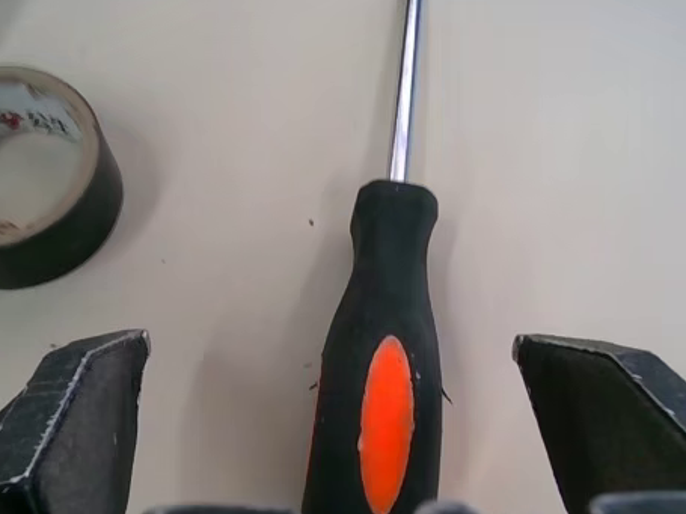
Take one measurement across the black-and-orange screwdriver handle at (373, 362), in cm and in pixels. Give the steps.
Real size: about 2.2 cm
Opposite edges: (324, 356), (439, 371)
Apparent size = sqrt((439 - 324)^2 + (371 - 356)^2) = 116 px
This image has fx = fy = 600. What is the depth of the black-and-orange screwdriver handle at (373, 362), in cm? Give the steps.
Distance from the camera = focal length * real size / apparent size = 600 * 2.2 / 116 = 11.4 cm
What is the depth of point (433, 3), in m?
0.180
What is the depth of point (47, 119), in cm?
14.7
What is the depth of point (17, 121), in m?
0.148
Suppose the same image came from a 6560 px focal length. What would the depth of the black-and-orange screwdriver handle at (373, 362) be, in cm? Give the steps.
Distance from the camera = focal length * real size / apparent size = 6560 * 2.2 / 116 = 124.4 cm
